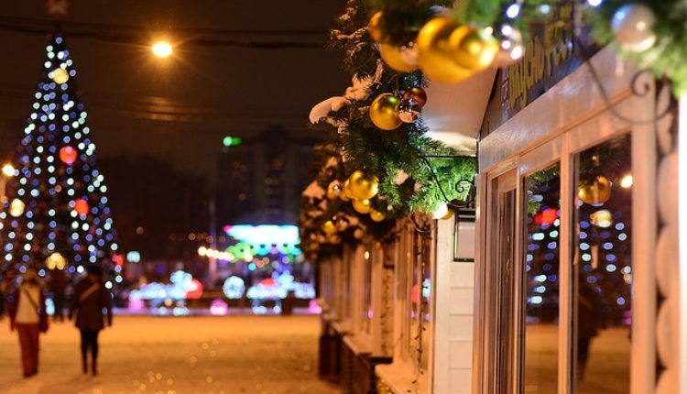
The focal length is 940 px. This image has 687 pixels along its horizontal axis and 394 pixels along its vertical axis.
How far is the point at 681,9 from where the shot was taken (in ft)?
9.47

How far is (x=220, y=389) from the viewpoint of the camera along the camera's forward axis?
13.3 metres

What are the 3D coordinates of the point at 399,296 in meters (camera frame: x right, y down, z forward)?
(0.65, 1.15, 10.95)

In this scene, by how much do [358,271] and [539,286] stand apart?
32.7 ft

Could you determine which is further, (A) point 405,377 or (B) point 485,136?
(A) point 405,377

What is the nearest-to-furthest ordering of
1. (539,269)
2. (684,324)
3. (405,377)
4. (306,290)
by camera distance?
(684,324) < (539,269) < (405,377) < (306,290)

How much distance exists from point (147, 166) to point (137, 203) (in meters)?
2.49

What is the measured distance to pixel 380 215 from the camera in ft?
28.5

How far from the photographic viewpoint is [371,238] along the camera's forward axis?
1200 cm

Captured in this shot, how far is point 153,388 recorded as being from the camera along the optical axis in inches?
523

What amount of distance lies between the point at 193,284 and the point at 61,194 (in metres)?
17.6

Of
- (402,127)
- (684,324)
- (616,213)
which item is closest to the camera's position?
(684,324)

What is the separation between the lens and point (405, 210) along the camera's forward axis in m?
7.88

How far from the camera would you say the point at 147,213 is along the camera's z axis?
198ft

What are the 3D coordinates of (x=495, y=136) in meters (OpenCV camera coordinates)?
(0.98, -0.39, 6.10)

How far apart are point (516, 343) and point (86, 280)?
10.8m

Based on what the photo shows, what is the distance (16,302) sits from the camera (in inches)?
569

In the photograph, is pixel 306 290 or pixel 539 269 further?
pixel 306 290

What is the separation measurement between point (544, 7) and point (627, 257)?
101 centimetres

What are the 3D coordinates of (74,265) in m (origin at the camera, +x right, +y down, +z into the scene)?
(-10.04, 2.55, 35.25)

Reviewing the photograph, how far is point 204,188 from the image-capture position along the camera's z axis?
226 feet

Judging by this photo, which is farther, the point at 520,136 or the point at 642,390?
the point at 520,136

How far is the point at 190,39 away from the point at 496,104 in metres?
8.75
